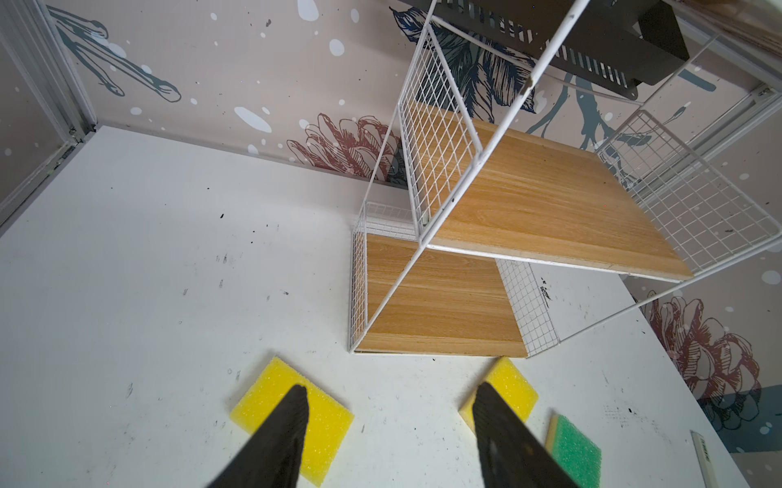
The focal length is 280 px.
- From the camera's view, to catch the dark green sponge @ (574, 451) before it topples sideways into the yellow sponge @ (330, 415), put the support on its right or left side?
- Left.
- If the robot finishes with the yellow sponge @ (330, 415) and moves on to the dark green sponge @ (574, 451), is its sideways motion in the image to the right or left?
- Right.
